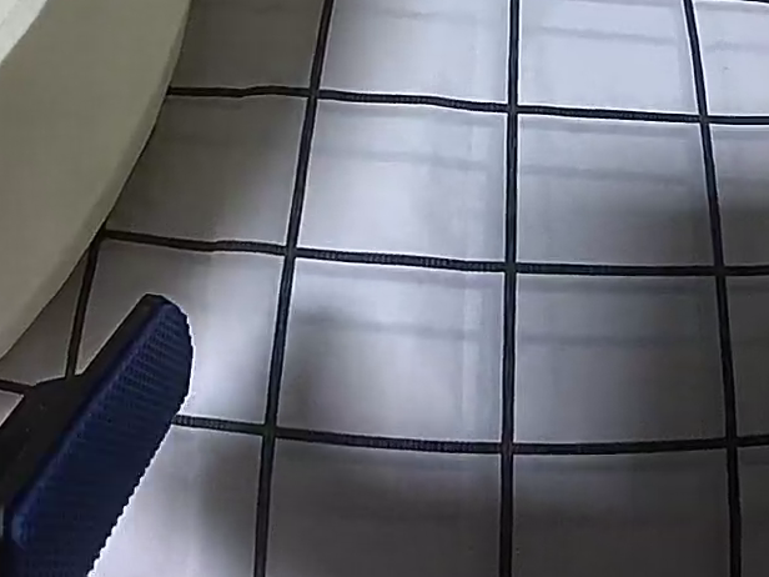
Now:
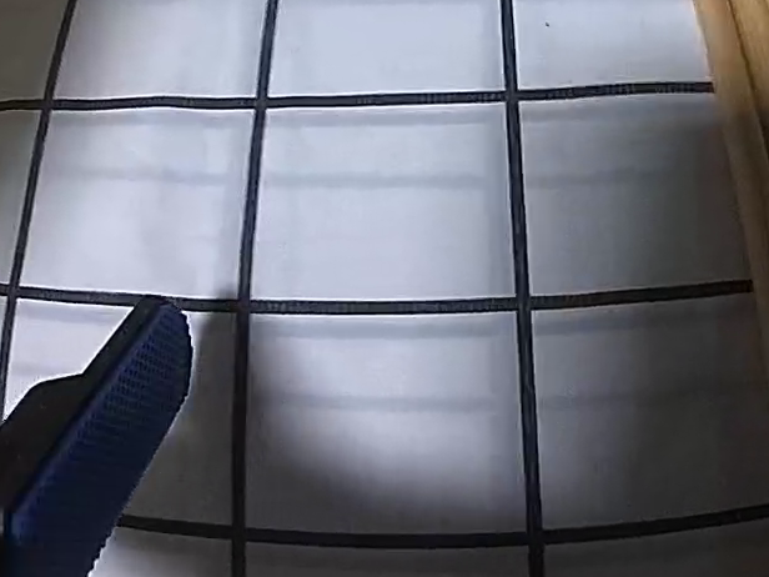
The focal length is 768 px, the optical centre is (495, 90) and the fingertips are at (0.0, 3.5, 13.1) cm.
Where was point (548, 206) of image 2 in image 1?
[732, 199]
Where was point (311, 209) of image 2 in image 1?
[560, 194]
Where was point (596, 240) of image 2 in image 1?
[765, 226]
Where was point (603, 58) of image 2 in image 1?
[763, 96]
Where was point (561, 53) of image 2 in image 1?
[734, 90]
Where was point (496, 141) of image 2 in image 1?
[694, 151]
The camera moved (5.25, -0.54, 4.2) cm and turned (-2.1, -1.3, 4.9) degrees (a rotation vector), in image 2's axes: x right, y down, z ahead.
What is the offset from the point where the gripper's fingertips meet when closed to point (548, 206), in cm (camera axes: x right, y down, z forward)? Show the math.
Match in image 1: (732, 199)
Lens distortion: small
With the camera's turn undone = (732, 199) rotated by (2.1, 1.3, -4.9) degrees = (758, 150)
Parallax in x = 758 - 548 = 210 px
Pixels from centre = 758 - 495 = 263 px
Depth = (focal length * move right - pixels from centre * move ahead) / parallax = (768 * 5.25 - 263 * 4.2) / 210 = (4032 - 1104.6) / 210 = 2927.4 / 210 = 13.9 cm
Right of the camera = (x - centre x) * depth / focal length = (548 - 495) * 13.9 / 768 = 1.0 cm
Down from the camera = (y - centre y) * depth / focal length = (206 - 90) * 13.9 / 768 = 2.1 cm
From the fingertips = (right, down, depth) - fingertips = (1.0, 2.1, 13.9) - (0.0, 3.5, 13.1) = (1.0, -1.4, 0.8) cm
Would the fingertips close on that exact spot? maybe
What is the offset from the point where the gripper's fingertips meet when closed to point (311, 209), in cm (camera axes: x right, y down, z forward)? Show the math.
Match in image 1: (560, 194)
Lens distortion: small
With the camera's turn undone = (560, 194) rotated by (2.1, 1.3, -4.9) degrees = (585, 159)
Parallax in x = 585 - 311 = 274 px
Pixels from centre = 585 - 495 = 90 px
Depth = (focal length * move right - pixels from centre * move ahead) / parallax = (768 * 5.25 - 90 * 4.2) / 274 = (4032 - 378) / 274 = 3654 / 274 = 13.3 cm
Right of the camera = (x - centre x) * depth / focal length = (311 - 495) * 13.3 / 768 = -3.2 cm
Down from the camera = (y - centre y) * depth / focal length = (209 - 90) * 13.3 / 768 = 2.1 cm
From the fingertips = (right, down, depth) - fingertips = (-3.2, 2.1, 13.3) - (0.0, 3.5, 13.1) = (-3.2, -1.4, 0.2) cm
Would the fingertips close on that exact spot? maybe
